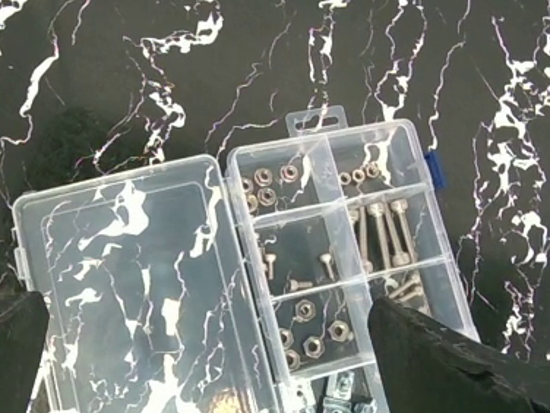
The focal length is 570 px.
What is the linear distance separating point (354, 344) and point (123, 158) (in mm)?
203

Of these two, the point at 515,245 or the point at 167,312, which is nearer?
the point at 167,312

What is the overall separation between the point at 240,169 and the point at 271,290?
8.7cm

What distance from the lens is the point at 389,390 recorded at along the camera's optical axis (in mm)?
139

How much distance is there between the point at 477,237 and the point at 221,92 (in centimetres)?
21.9

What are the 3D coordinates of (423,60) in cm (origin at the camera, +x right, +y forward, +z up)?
(11.5, 46.8, 11.4)

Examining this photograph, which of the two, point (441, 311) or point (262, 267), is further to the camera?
point (441, 311)

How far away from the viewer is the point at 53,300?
0.350m

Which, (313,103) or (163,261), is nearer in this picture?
(163,261)

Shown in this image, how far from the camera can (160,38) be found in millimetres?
413

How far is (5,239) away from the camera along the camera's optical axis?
0.351 m

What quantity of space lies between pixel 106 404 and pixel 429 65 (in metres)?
0.349

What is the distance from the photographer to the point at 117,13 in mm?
409

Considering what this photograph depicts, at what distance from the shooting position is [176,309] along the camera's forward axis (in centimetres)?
36.9

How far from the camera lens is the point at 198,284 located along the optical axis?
0.377 m

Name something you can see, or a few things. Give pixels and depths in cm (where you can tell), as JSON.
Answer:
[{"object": "little containers", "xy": [302, 217], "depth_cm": 40.6}, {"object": "flat lid", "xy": [141, 337], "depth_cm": 35.9}, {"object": "clear box", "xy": [319, 122]}]

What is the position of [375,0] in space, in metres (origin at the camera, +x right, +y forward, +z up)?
(0.078, 0.469, 0.162)

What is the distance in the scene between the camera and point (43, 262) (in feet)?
1.158
